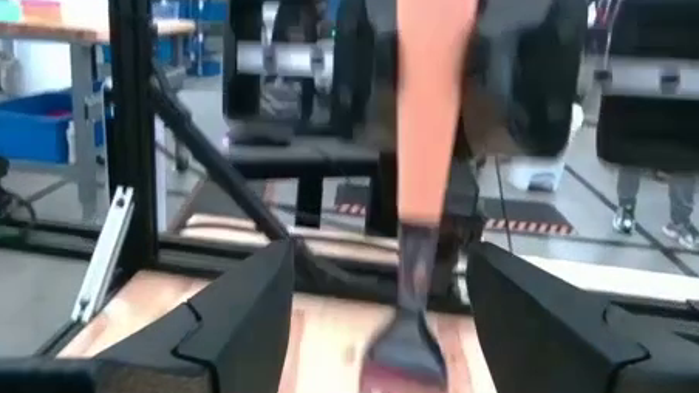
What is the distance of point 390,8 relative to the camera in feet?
0.502

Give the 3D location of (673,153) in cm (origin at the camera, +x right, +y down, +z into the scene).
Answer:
(10.9, -1.4, 17.0)

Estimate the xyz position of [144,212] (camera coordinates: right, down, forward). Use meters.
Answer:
(-0.245, 0.019, 0.592)

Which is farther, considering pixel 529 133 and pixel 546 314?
pixel 529 133

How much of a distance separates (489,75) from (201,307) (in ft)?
0.298

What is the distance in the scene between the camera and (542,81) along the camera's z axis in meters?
0.161

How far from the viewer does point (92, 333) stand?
0.501 metres

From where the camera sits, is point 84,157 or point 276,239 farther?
point 84,157

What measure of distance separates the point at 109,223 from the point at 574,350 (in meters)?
0.579

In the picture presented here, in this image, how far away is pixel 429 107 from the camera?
117 mm

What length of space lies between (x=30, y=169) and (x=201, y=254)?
193.7 centimetres

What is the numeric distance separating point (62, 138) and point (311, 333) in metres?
2.016

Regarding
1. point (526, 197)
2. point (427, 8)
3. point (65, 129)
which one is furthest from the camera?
point (526, 197)

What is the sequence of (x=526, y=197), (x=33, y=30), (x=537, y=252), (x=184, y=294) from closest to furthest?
1. (x=184, y=294)
2. (x=33, y=30)
3. (x=537, y=252)
4. (x=526, y=197)

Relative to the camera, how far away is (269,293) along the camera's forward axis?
0.083 meters

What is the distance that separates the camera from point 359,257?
0.677 meters

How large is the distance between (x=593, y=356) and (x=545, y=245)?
3.047 m

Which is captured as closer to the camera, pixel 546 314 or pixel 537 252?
pixel 546 314

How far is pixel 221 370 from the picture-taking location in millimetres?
61

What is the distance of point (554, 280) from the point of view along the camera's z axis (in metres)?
0.086

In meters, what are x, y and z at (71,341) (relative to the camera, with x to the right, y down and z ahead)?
(-0.273, 0.142, 0.487)

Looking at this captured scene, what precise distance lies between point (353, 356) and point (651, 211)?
373.4 centimetres

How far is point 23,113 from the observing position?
6.804 ft
